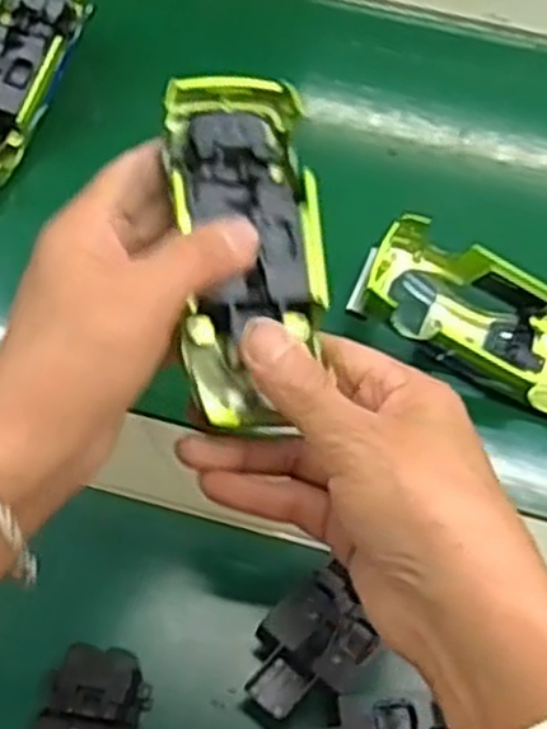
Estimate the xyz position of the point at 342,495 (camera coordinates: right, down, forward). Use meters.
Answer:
(0.022, 0.042, 0.292)

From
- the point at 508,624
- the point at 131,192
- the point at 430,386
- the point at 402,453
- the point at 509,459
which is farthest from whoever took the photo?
the point at 509,459

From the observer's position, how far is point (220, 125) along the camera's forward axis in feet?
1.202

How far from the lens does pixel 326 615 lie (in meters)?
0.379

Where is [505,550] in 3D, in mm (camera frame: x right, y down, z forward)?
(67, 54, 268)

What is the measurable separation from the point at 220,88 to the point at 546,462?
23.3 centimetres

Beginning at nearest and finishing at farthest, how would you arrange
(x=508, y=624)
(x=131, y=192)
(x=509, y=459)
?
(x=508, y=624), (x=131, y=192), (x=509, y=459)

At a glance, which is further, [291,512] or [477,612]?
[291,512]

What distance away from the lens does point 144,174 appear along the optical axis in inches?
14.11

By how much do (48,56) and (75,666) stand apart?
0.325 m

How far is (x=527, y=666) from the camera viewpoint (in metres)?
0.255

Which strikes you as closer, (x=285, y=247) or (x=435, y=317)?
(x=285, y=247)

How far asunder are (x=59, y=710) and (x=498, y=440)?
9.48 inches

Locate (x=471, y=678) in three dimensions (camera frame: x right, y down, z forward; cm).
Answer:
(5.8, 9.2, 26.6)

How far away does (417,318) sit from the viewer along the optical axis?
475 mm

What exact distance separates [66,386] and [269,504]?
0.094 m

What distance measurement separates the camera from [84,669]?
361 millimetres

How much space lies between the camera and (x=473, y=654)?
0.265 metres

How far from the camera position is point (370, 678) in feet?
1.196

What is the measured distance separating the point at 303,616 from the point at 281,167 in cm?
18.3

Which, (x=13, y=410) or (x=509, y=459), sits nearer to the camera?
(x=13, y=410)

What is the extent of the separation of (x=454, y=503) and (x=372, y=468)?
0.027m

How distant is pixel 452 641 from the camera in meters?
0.270
